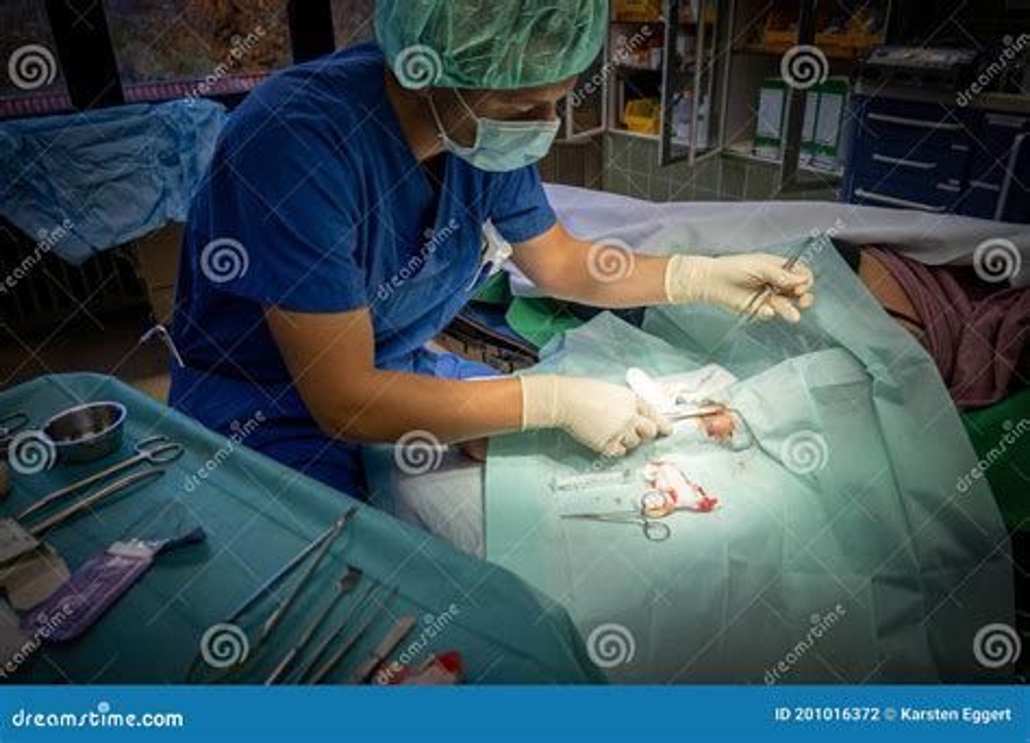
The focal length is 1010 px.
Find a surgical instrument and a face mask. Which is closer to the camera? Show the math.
Surgical instrument: pixel (277, 581), depth ≈ 88.5 cm
Face mask: pixel (500, 142), depth ≈ 105.7 cm
Comparison: 88.5 < 105.7
Closer to the camera: surgical instrument
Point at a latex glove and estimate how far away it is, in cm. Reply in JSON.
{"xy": [589, 413], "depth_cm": 108.5}
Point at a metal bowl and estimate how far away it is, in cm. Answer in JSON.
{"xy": [88, 431], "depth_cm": 106.7}
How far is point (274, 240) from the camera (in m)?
1.006
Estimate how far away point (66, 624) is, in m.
0.847
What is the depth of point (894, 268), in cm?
124.5
